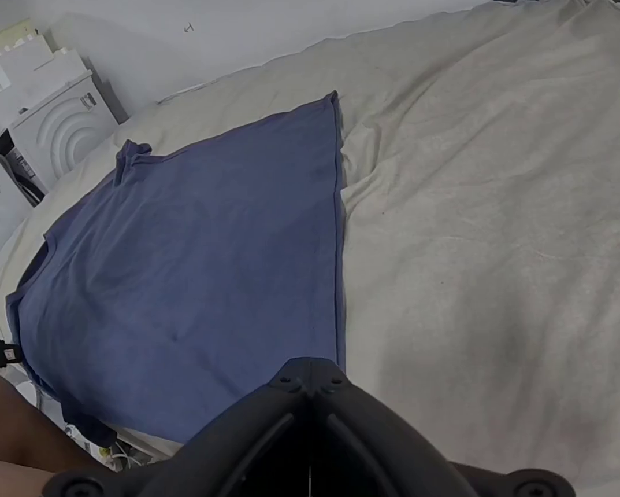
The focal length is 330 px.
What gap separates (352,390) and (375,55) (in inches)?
28.53

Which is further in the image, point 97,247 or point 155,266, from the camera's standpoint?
point 97,247

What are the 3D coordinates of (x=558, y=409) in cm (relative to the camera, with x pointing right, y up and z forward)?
(13.8, -9.4, 13.6)

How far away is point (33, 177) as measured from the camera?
1039mm

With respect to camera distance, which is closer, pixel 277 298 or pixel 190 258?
pixel 277 298

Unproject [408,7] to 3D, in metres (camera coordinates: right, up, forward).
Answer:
(0.349, 0.839, 0.908)

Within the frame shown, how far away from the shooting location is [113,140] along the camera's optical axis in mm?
1065

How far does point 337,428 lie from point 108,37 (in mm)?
1854

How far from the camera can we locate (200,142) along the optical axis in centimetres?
58.0

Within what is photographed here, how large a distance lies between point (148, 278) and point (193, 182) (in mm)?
180

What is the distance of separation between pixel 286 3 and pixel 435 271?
1213 mm

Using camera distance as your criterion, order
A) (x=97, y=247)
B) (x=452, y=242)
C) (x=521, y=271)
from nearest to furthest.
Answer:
(x=521, y=271)
(x=452, y=242)
(x=97, y=247)

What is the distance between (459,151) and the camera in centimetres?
30.2

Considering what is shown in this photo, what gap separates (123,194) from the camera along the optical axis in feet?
1.824

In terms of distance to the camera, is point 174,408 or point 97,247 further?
point 97,247

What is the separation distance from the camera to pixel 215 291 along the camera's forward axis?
29.4cm

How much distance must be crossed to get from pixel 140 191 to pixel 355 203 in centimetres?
41.5

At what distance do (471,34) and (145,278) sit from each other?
29.62 inches

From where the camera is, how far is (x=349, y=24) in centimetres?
100.9

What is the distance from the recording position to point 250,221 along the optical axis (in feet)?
1.138

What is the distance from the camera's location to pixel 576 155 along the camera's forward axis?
0.773 ft

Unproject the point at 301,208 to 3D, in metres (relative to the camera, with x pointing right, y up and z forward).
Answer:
(-0.009, 0.040, 0.328)

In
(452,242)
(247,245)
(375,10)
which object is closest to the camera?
(452,242)
